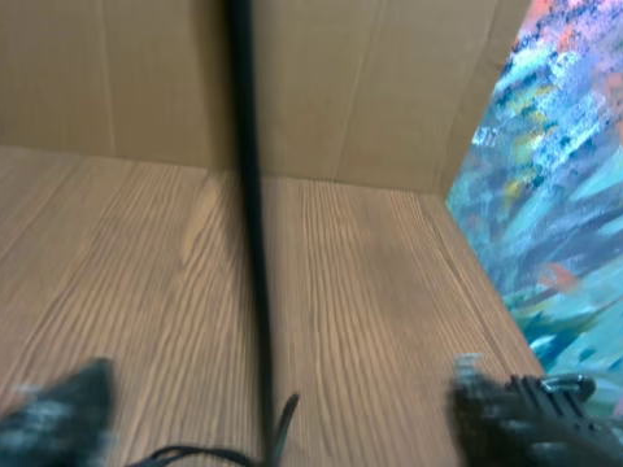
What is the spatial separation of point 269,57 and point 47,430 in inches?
25.01

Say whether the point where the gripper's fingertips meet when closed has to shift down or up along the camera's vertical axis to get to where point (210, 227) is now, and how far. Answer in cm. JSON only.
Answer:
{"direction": "up", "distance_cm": 4.2}

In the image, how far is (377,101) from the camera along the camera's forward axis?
679mm

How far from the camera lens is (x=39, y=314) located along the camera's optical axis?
1.390 feet

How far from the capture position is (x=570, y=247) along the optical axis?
2.995 ft

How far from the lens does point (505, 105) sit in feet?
2.39

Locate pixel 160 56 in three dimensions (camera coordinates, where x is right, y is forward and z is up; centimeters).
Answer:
(-22.7, 61.7, 26.5)

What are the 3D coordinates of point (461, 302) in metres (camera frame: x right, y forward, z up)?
(0.194, 0.560, -0.090)

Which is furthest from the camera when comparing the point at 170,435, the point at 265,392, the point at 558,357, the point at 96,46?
the point at 558,357

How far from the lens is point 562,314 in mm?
1038

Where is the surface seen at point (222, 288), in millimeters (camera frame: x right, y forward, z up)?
(-107, 501, -66)

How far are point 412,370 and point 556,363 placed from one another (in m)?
0.91

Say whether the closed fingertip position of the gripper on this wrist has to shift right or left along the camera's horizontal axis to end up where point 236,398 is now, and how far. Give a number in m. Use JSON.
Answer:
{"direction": "left", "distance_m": 0.064}

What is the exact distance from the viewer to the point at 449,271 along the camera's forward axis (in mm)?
611

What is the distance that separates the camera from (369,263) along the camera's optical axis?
0.59 metres

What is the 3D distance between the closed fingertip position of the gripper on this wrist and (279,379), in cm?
34.0

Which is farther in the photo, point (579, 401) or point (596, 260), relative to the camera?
point (596, 260)

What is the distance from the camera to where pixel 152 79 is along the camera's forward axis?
63.5cm

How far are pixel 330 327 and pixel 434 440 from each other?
0.503ft

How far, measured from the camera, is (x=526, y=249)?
916mm

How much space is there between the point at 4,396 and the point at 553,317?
1.10 metres

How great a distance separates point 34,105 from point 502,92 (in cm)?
76.5

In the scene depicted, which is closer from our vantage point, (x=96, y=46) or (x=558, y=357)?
(x=96, y=46)

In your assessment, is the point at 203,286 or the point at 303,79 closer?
the point at 203,286

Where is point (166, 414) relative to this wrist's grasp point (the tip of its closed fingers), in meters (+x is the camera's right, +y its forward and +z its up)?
(-0.122, 0.269, -0.126)

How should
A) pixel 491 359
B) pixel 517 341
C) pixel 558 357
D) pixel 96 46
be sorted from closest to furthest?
pixel 491 359
pixel 517 341
pixel 96 46
pixel 558 357

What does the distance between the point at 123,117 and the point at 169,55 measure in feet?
0.43
